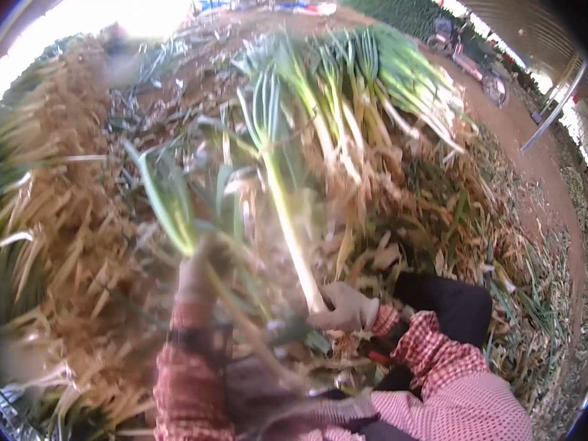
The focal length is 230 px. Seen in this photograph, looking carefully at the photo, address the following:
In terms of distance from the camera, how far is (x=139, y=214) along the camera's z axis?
2.797ft

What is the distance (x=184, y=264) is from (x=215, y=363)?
169 mm

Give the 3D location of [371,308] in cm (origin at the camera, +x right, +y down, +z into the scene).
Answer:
(12.1, 13.4, 31.7)

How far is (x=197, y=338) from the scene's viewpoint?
272mm

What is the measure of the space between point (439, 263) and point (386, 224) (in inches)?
10.41

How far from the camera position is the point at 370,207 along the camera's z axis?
54.0 centimetres

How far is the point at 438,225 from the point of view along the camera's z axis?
81.1cm

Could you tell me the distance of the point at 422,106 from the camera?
809mm

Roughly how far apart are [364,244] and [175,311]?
68.0cm

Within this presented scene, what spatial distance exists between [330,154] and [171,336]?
51.3 centimetres

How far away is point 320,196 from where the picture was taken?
572mm

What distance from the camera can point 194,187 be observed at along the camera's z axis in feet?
2.879

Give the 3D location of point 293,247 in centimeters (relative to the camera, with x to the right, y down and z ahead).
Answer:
(0.0, 4.4, 37.4)

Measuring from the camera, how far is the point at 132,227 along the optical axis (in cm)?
79.8

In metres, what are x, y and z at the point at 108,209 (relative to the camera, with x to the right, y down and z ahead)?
(-0.838, -0.068, 0.768)

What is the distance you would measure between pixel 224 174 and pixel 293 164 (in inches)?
7.69

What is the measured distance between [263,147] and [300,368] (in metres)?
0.613

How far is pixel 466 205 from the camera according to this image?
0.798m
